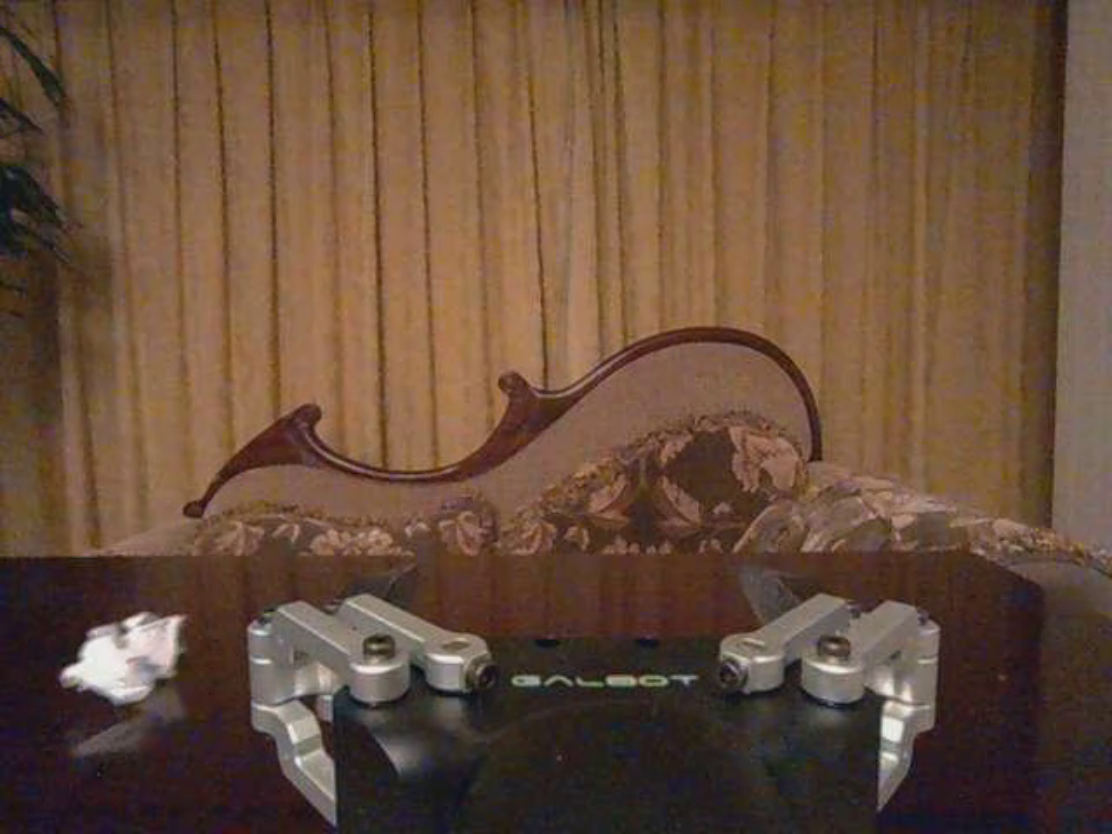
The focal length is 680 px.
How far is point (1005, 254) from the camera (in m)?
2.259
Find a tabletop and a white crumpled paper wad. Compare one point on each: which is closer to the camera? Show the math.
Tabletop: pixel (209, 593), depth: about 53.8 cm
White crumpled paper wad: pixel (122, 657), depth: about 36.7 cm
Comparison: 36.7 < 53.8
Closer: white crumpled paper wad
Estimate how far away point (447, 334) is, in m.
2.334
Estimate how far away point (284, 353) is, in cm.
235.0
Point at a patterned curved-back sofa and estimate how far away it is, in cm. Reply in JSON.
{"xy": [661, 489], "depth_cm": 152.4}
